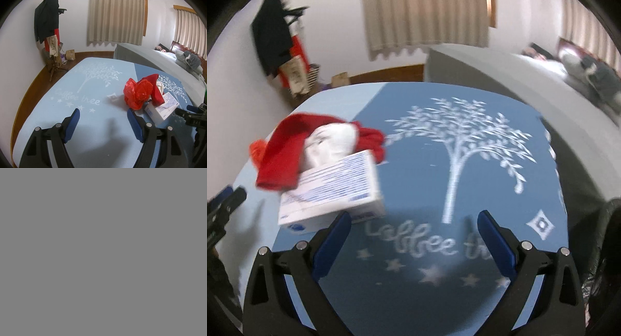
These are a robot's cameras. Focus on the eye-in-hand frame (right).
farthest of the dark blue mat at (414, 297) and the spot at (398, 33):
the spot at (398, 33)
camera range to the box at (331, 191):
11.5cm
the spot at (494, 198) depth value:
13.3cm
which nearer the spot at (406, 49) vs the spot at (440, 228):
the spot at (440, 228)
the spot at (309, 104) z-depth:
33.2cm
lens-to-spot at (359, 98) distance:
28.9cm
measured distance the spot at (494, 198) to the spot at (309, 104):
45.8cm
